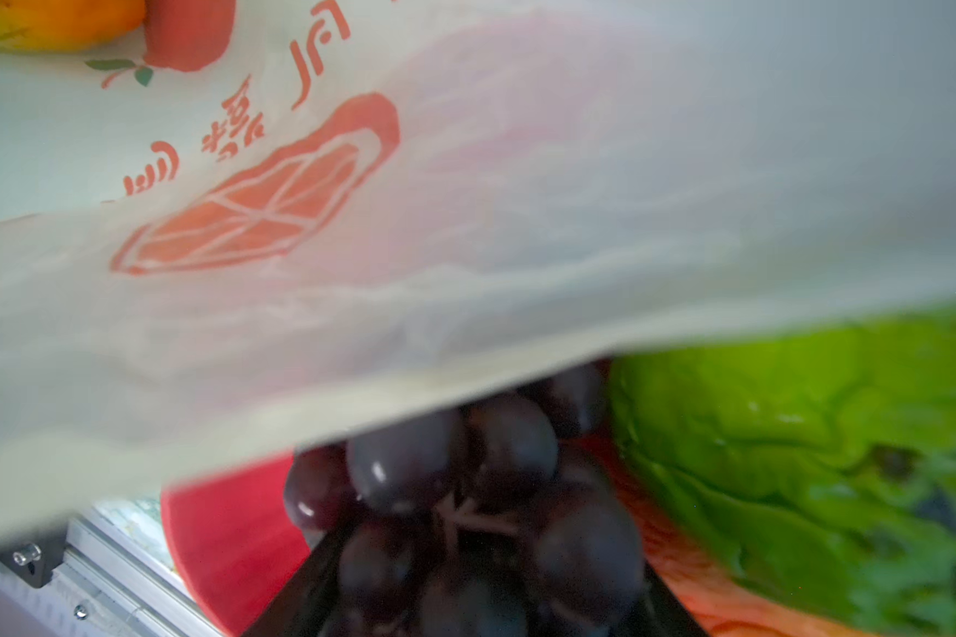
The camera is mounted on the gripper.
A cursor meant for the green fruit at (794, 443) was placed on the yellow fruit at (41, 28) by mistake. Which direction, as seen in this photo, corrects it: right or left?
Right
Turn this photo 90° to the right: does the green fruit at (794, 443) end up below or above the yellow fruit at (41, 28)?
Below
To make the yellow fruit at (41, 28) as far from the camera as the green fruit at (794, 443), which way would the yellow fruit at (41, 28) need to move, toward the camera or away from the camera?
Toward the camera
